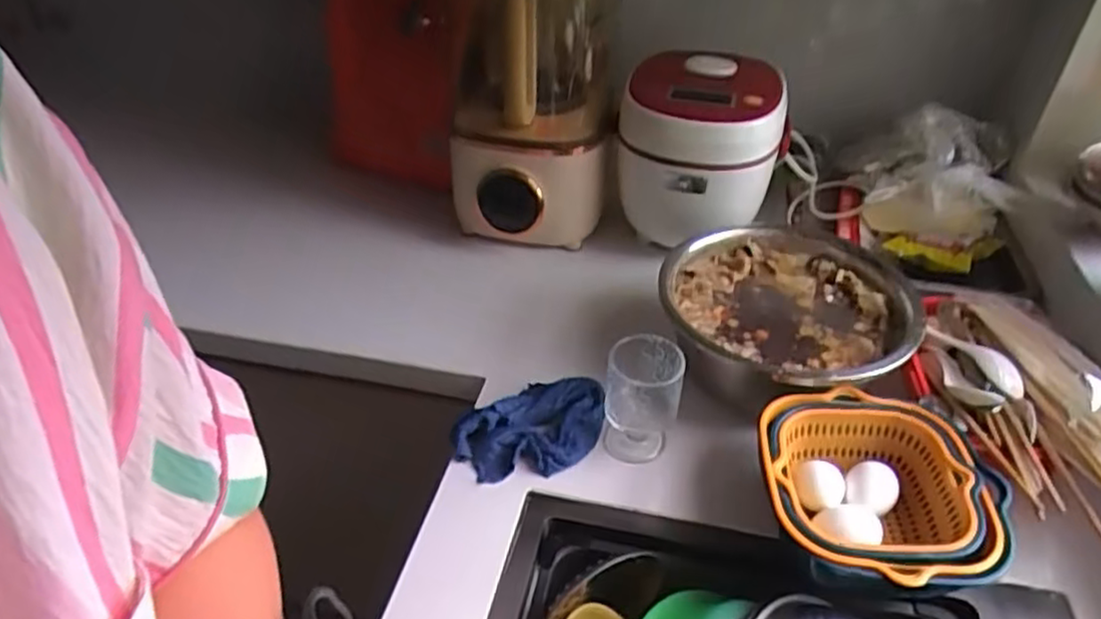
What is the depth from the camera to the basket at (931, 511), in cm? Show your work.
Opposite edges: (767, 491), (1012, 491)
Real span across the line of sight: about 20.5 cm
Apparent span = 1012 - 767 = 245 px
Focal length: about 690 px
Distance = focal length * real span / apparent span = 690 * 20.5 / 245 = 57.7 cm
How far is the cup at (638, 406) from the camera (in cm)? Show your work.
Opposite edges: (650, 333), (631, 463)
Real span across the line of sight: about 12.6 cm
Apparent span = sqrt((650 - 631)^2 + (463 - 333)^2) = 131 px
Distance = focal length * real span / apparent span = 690 * 12.6 / 131 = 66.4 cm
